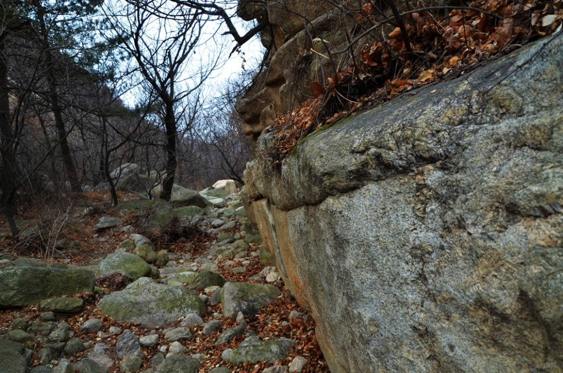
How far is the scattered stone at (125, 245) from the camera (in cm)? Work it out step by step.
Edge pixels: (116, 248), (134, 248)
True span ≈ 33.2 cm
Span in the image = 134 - 116 = 18 px
Focal length ≈ 400 px
Depth = focal length · true span / span in the image = 400 · 33.2 / 18 = 737.8 cm
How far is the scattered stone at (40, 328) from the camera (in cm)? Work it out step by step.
Edge pixels: (29, 326), (53, 328)
True span ≈ 24.6 cm
Span in the image = √((53 - 29)² + (328 - 326)²) = 24 px
Depth = focal length · true span / span in the image = 400 · 24.6 / 24 = 410.0 cm
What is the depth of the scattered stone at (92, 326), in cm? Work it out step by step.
Edge pixels: (79, 328), (102, 324)
True span ≈ 24.9 cm
Span in the image = √((102 - 79)² + (328 - 324)²) = 23 px
Depth = focal length · true span / span in the image = 400 · 24.9 / 23 = 433.0 cm
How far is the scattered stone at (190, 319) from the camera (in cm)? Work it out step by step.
Edge pixels: (180, 325), (201, 318)
True span ≈ 24.1 cm
Span in the image = √((201 - 180)² + (325 - 318)²) = 22 px
Depth = focal length · true span / span in the image = 400 · 24.1 / 22 = 438.2 cm
